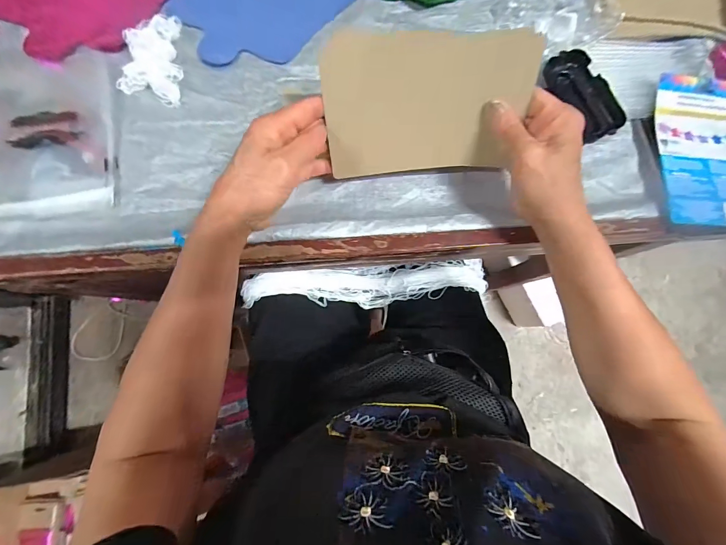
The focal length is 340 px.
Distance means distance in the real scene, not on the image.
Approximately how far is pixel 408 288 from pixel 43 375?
3.275ft

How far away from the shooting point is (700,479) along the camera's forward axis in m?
0.262

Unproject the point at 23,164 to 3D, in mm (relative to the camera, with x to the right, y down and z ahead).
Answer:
(-366, -116, 365)

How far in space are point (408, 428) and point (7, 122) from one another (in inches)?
20.99

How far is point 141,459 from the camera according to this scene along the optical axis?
0.265 meters

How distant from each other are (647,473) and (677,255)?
1.082 m

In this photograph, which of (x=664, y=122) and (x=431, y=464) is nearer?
(x=431, y=464)

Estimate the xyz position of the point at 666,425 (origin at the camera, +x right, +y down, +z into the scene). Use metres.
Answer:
(0.258, 0.130, 0.287)

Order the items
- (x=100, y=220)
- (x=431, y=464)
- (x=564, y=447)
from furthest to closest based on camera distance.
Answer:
(x=564, y=447), (x=100, y=220), (x=431, y=464)

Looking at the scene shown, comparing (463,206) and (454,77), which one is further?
(463,206)

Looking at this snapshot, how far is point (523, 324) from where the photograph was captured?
3.429 ft

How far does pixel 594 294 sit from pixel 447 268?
0.825 ft

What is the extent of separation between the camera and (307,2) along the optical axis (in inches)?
16.79

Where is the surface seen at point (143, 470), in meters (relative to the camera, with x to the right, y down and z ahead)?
(-0.170, 0.153, 0.261)

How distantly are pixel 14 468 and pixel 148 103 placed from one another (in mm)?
986

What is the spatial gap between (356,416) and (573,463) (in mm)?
1021

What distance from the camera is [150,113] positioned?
38.5 cm

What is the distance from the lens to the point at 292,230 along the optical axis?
363mm

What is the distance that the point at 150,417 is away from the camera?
26.8 centimetres

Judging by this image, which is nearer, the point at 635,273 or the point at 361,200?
the point at 361,200

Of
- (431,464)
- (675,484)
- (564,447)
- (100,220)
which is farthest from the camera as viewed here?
(564,447)

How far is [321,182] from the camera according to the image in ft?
1.263

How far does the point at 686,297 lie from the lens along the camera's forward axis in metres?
1.069
